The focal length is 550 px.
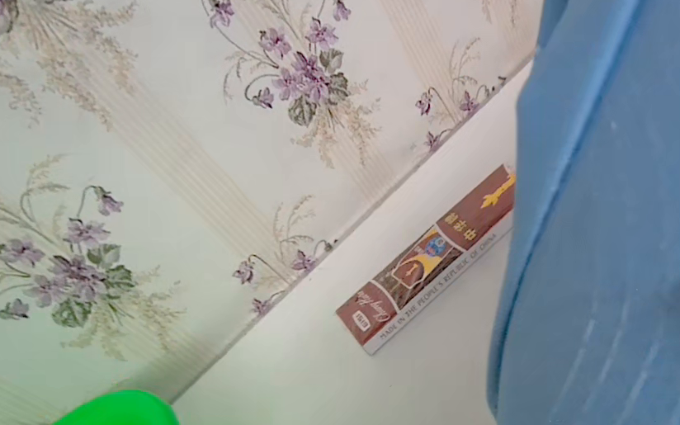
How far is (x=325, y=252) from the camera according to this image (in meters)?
0.582

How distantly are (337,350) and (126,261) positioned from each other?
17.8 cm

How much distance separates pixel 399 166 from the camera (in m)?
0.590

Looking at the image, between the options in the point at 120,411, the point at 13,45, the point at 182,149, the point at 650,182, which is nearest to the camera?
the point at 650,182

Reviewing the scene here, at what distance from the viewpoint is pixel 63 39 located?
0.454 meters

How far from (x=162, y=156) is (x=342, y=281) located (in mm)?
163

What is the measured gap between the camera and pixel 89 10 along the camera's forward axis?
0.454m

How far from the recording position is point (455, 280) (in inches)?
17.42

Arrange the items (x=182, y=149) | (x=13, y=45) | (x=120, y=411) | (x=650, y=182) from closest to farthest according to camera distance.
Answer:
(x=650, y=182)
(x=120, y=411)
(x=13, y=45)
(x=182, y=149)

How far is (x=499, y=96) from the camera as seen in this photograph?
22.24 inches

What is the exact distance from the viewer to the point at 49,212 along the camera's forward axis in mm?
482

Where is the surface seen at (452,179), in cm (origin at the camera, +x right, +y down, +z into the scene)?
(10.6, -2.9, 52.2)

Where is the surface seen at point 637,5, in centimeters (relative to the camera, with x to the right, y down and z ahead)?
(4.4, -3.0, 7.9)

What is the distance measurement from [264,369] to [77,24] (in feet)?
0.851

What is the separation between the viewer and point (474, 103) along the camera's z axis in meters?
0.606

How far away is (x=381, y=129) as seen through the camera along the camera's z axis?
22.47 inches

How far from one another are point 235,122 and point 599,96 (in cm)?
45.3

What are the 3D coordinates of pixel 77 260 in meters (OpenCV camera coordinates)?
(-0.186, 0.039, 0.500)

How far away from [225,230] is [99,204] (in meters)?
0.091

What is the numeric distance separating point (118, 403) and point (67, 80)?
0.208 meters

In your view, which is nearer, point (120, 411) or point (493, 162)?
point (120, 411)

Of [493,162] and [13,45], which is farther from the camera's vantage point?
[493,162]

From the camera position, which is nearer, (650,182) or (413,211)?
(650,182)
